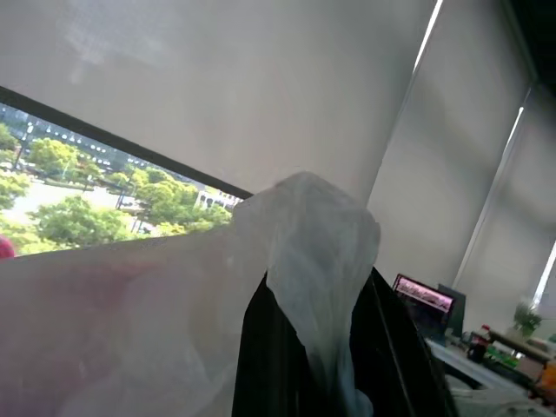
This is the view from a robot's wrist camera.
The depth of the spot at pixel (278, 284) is 6.5 cm.
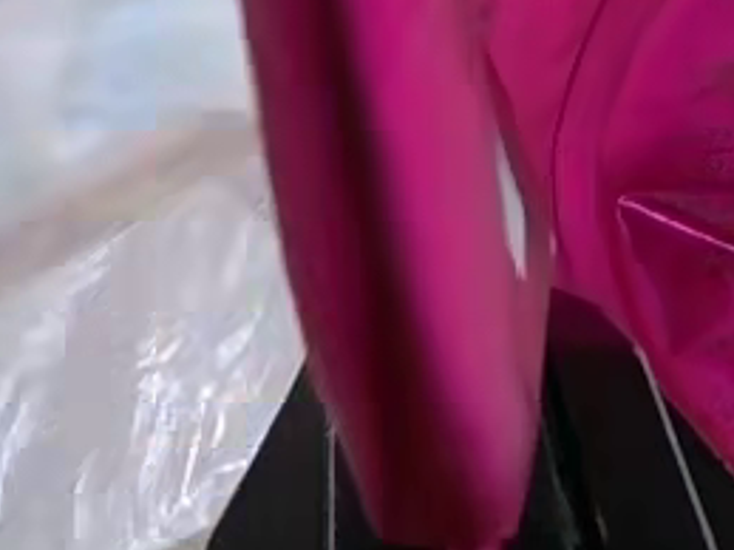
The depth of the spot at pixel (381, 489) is 6.6 cm.
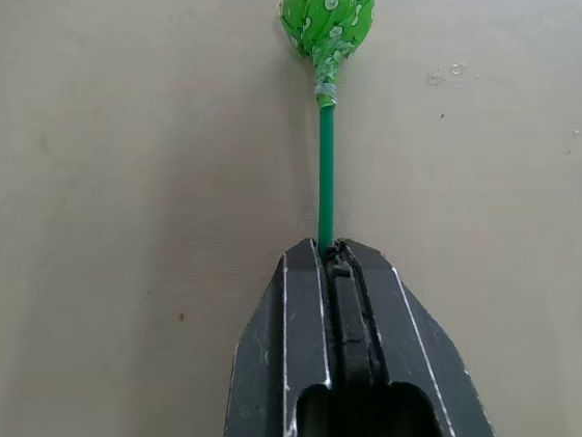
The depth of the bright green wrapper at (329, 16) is 10.7 cm.
